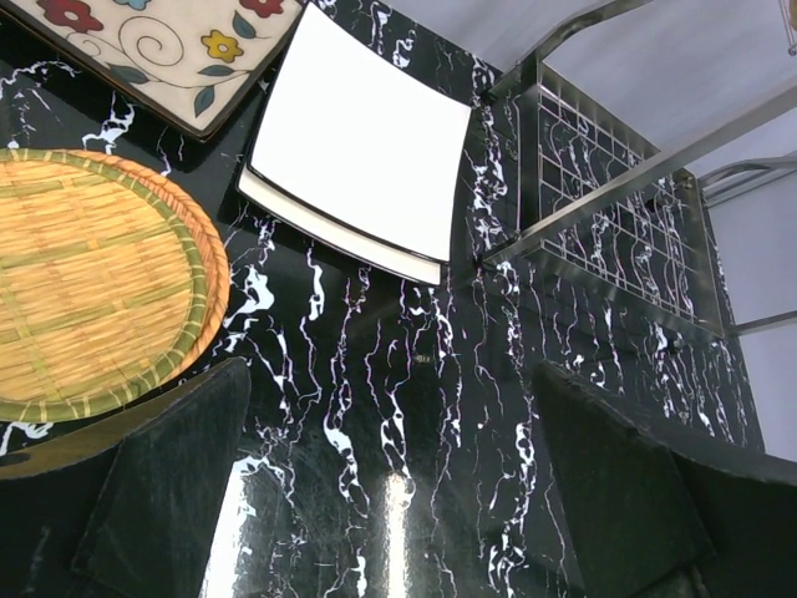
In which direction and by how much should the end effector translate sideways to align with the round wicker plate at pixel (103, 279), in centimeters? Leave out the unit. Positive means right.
-20.0
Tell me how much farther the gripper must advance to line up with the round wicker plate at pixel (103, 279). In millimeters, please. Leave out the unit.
141
